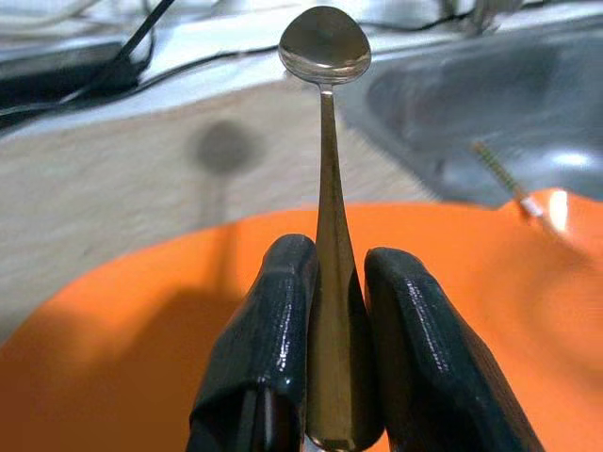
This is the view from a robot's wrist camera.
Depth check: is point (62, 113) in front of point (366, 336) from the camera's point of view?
no
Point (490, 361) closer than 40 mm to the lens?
no
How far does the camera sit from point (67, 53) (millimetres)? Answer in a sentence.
It's 338 mm away.
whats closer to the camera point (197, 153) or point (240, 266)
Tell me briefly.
Point (240, 266), by the look of it.
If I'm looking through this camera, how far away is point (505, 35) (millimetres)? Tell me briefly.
451 mm, roughly.
